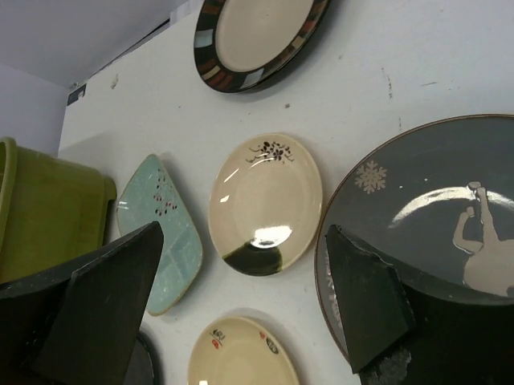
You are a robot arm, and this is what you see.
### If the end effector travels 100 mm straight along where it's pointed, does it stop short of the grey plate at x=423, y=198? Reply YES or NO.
NO

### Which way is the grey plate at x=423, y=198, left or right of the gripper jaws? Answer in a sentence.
With the gripper as reference, the grey plate at x=423, y=198 sits to the right.

